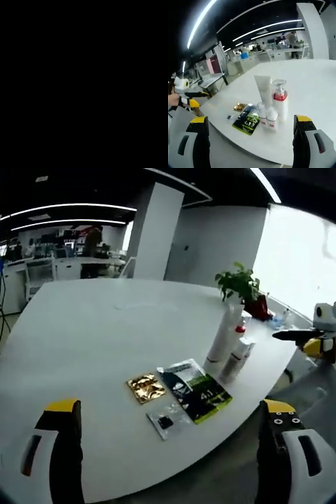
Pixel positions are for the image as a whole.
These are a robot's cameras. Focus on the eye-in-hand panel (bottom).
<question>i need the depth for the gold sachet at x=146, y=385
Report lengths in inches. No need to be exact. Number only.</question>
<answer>12</answer>
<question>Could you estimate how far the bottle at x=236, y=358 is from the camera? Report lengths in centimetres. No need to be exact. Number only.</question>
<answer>31</answer>
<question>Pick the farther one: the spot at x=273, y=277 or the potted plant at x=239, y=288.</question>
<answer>spot at x=273, y=277</answer>
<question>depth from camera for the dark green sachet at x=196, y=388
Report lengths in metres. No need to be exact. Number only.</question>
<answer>0.31</answer>
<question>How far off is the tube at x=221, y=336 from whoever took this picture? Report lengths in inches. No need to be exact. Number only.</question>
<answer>13</answer>
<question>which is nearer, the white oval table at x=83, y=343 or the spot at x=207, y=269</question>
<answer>white oval table at x=83, y=343</answer>
